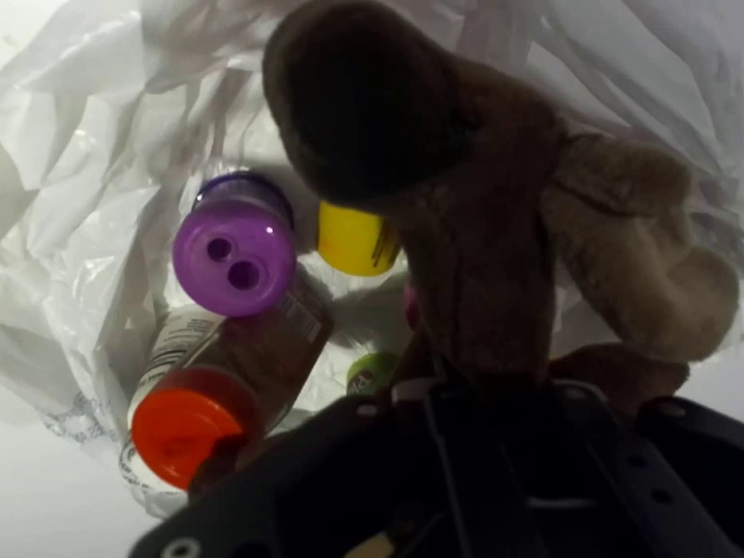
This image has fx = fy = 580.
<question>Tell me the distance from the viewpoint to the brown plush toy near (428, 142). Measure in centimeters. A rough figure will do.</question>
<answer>about 10 centimeters</answer>
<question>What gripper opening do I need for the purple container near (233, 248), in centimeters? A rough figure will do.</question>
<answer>about 4 centimeters</answer>
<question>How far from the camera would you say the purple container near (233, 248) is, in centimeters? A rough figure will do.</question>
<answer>about 21 centimeters</answer>
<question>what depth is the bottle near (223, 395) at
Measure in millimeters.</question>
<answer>about 193 millimeters</answer>
